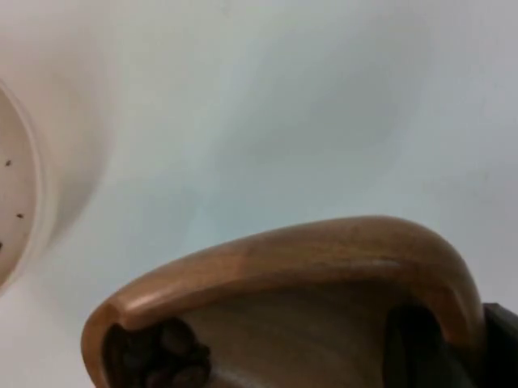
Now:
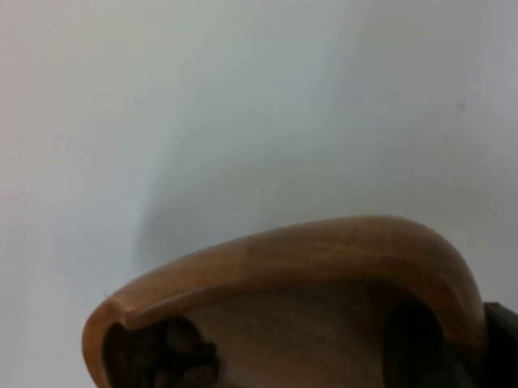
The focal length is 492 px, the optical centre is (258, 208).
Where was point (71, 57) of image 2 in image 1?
[277, 100]
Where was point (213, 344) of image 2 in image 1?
moved
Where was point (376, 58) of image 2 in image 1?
[452, 138]
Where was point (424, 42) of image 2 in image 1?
[481, 135]
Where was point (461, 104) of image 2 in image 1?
[495, 173]
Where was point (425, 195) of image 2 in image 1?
[465, 220]
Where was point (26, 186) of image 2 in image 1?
[235, 166]
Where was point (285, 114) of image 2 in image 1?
[393, 157]
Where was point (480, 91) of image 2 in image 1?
[507, 169]
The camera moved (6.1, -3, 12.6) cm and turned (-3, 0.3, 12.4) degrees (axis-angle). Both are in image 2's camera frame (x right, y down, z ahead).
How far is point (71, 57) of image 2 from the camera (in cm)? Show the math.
In image 1: (277, 100)
Lens distortion: small
Corrected for the turn = (277, 100) rotated by (3, -0.3, -12.4) degrees = (248, 72)
Parallax in x = 248 - 71 = 177 px
Pixels from centre = 248 - 258 = -10 px
Depth = (focal length × move right - pixels from centre × move ahead) / parallax = (492 × 6.1 - (-10) × 12.6) / 177 = (3001.2 - (-126)) / 177 = 3127.2 / 177 = 17.7 cm
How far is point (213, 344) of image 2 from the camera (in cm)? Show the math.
In image 1: it moved, so can't triangulate
Estimated depth ≈ 12.2 cm
